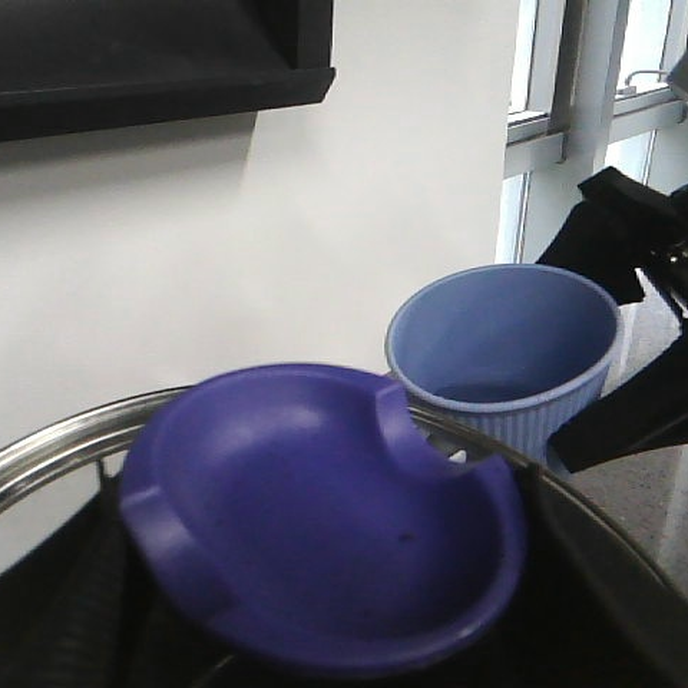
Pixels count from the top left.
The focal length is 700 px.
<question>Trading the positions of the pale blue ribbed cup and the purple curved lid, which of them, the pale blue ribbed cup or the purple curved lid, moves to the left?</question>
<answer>The pale blue ribbed cup.</answer>
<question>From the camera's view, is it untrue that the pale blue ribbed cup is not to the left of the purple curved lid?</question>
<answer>No.</answer>
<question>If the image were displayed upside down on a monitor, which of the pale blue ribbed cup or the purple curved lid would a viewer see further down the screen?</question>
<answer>The pale blue ribbed cup.</answer>
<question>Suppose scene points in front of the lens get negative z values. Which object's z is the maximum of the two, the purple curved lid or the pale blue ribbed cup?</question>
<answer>The purple curved lid.</answer>
